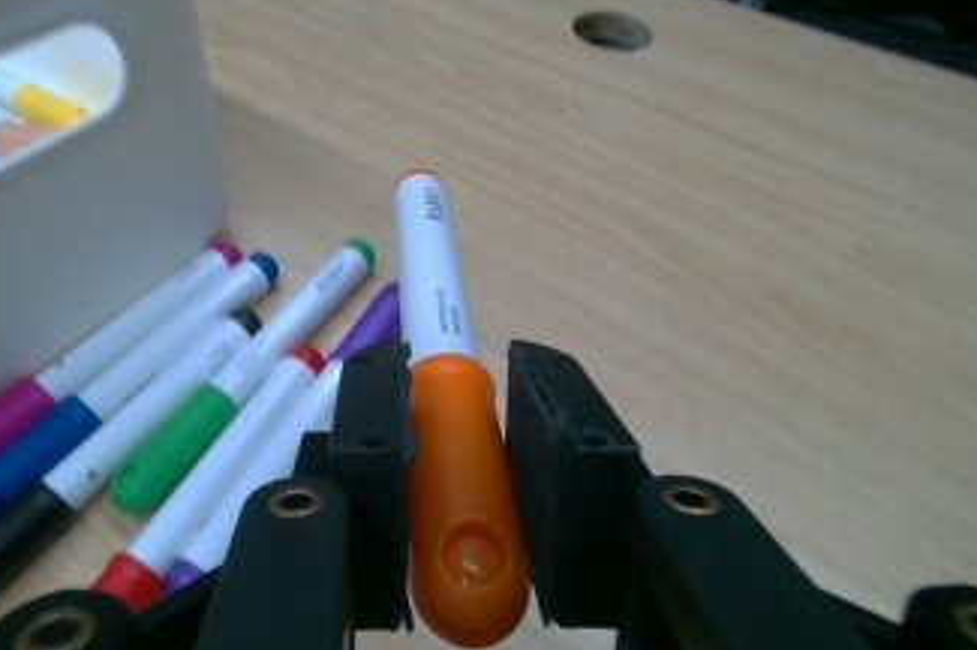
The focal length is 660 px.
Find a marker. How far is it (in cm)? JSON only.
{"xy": [157, 464], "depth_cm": 20.1}
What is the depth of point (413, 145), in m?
0.323
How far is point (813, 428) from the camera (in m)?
0.232
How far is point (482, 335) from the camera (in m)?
0.254
